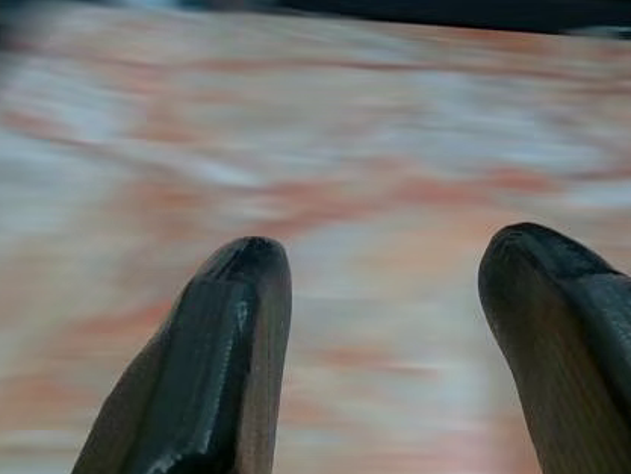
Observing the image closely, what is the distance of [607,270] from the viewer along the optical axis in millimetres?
76

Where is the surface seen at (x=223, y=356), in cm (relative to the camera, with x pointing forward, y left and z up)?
(6.5, 1.0, -1.3)

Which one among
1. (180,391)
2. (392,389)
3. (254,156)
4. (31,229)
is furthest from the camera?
(254,156)

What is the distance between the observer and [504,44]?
0.837 metres

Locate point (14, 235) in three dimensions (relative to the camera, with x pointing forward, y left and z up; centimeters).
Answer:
(38.4, 18.4, 0.1)

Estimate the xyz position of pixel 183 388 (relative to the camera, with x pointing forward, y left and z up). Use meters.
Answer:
(0.062, 0.013, -0.015)

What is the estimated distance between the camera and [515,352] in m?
0.093

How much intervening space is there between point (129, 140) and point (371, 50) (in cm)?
41.6

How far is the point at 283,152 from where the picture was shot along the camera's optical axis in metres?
0.497

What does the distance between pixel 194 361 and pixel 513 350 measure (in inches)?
2.03

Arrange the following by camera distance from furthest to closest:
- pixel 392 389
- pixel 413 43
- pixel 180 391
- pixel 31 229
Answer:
pixel 413 43 → pixel 31 229 → pixel 392 389 → pixel 180 391

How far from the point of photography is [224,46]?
782 mm

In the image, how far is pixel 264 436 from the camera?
0.074m

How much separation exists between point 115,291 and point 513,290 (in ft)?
0.992

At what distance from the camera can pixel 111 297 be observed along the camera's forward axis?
13.92 inches

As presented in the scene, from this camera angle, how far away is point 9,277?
1.170ft

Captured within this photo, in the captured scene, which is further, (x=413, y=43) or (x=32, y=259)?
(x=413, y=43)

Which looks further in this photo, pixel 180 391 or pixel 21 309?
pixel 21 309

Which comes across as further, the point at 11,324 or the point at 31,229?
the point at 31,229

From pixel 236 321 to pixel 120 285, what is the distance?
1.018ft

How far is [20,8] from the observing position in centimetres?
81.0

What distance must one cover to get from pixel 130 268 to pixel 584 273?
1.084ft

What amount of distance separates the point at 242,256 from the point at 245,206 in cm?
35.0
